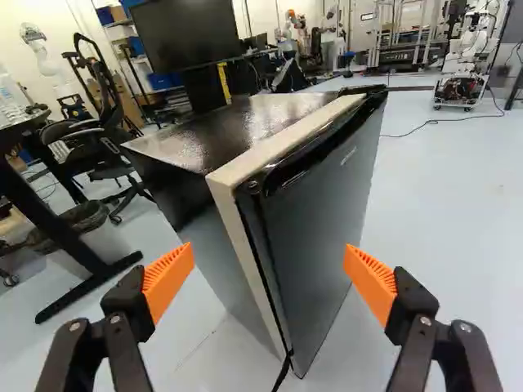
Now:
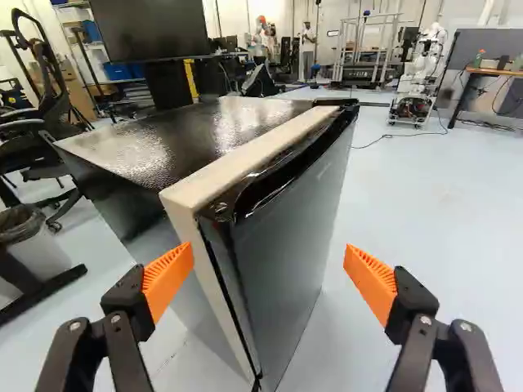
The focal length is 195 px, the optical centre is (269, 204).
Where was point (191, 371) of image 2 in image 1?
[229, 347]
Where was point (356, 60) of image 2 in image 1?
[394, 42]
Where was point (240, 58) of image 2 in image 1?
[270, 55]
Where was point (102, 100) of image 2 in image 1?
[148, 108]
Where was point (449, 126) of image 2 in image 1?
[507, 107]
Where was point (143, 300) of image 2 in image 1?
on the gripper
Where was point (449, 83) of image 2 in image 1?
[504, 59]
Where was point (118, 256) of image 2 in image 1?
[167, 245]
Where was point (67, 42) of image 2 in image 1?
[116, 58]
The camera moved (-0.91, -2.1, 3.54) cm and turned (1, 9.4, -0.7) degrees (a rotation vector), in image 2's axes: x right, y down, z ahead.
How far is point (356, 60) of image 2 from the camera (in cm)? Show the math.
Match in image 1: (394, 42)
Lens distortion: small
With the camera's turn undone = (394, 42) rotated by (-1, -9.4, 0.7) degrees = (353, 62)
Disparity in x = 353 − 356 = -3 px, too small to triangulate
Depth ≈ 550.2 cm
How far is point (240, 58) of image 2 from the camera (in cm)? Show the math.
Match in image 1: (270, 55)
Lens distortion: small
With the camera's turn undone = (270, 55) rotated by (-1, -9.4, 0.7) degrees = (240, 58)
Disparity in x = 240 − 240 = 0 px, too small to triangulate
Depth ≈ 548.4 cm
